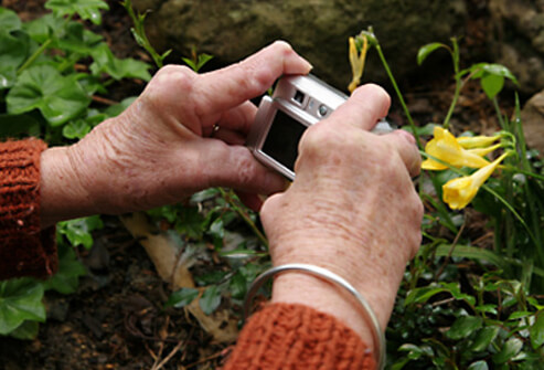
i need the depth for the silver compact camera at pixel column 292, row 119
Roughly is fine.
About 491 millimetres.

